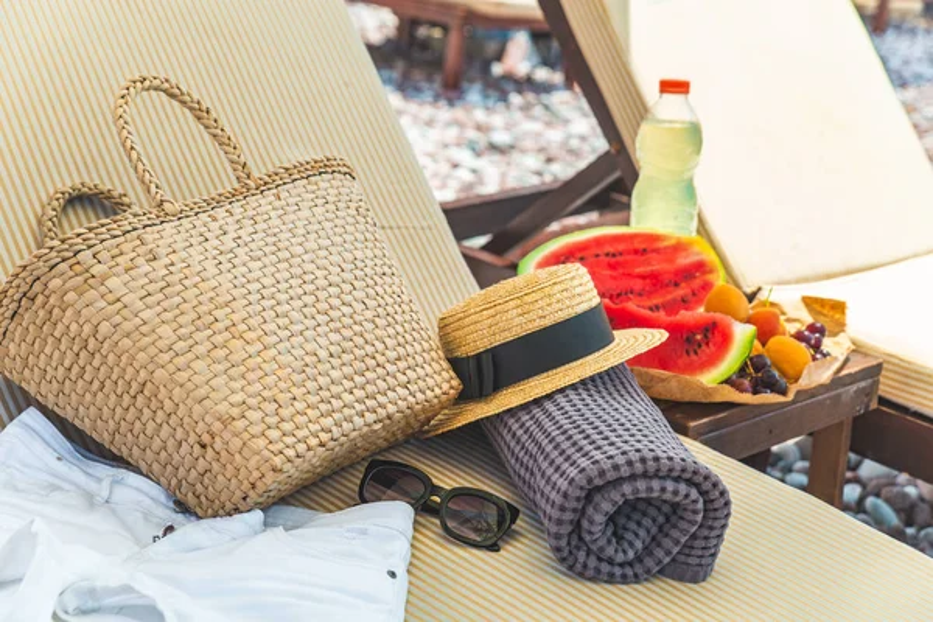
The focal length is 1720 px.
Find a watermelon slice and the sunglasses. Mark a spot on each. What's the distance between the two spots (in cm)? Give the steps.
Watermelon slice: pixel (636, 266), depth ≈ 216.2 cm
Sunglasses: pixel (440, 503), depth ≈ 164.9 cm
Offset in the image plane ≈ 33.8 cm
Depth offset = 216.2 - 164.9 = 51.3 cm
Straight-line distance = √(offset in the image plane² + depth offset²) = √(33.8² + 51.3²) = 61.4 cm
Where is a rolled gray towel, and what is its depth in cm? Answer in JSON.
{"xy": [613, 481], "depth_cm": 156.3}
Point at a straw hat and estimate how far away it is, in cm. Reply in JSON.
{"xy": [531, 342], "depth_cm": 173.3}
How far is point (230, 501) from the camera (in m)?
1.577
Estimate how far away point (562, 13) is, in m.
2.358
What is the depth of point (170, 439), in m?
1.584
